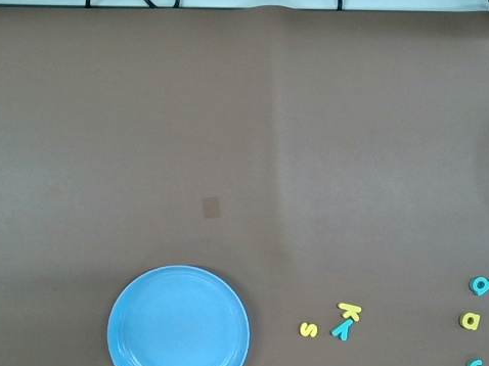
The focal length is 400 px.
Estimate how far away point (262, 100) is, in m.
0.57
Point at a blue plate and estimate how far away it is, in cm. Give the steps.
Location: (178, 333)
Opposite edges: (106, 334), (250, 334)
Apparent size = 250 - 106 = 144 px
Physical size ≈ 20.1 cm
Distance from the camera = focal length × physical size / apparent size = 400 × 20.1 / 144 = 55.8 cm
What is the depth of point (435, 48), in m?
0.57
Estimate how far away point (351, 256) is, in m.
0.58
